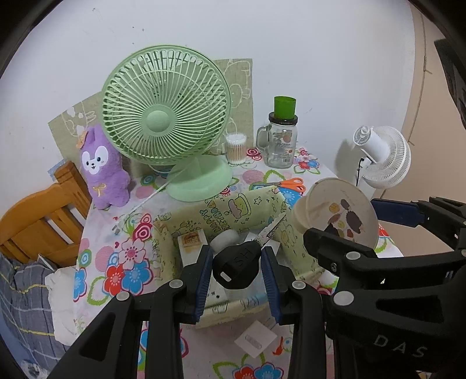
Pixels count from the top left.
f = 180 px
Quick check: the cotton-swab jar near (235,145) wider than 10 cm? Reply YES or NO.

NO.

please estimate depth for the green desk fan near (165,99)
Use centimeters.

Roughly 19.6 cm.

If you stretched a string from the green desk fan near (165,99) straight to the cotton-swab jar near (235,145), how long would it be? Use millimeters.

Roughly 266 mm.

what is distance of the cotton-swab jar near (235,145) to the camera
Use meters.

Roughly 0.445 m.

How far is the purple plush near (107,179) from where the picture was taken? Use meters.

Roughly 0.350 m.

